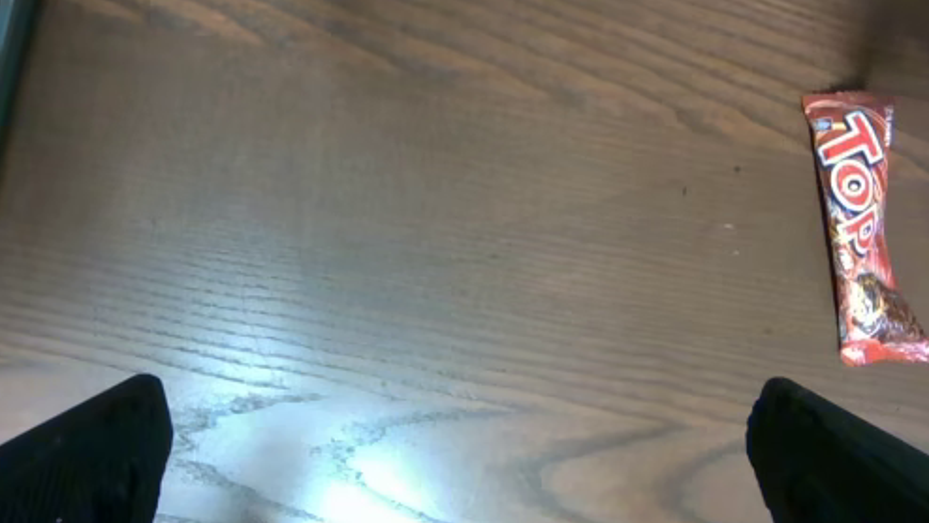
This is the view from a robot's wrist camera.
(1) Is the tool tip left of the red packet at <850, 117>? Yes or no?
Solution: Yes
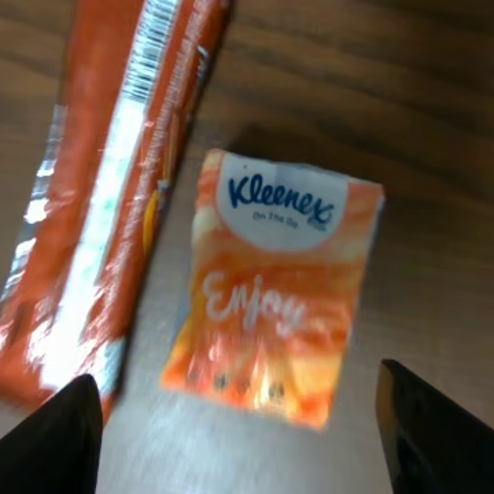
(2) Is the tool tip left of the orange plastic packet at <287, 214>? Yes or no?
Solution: Yes
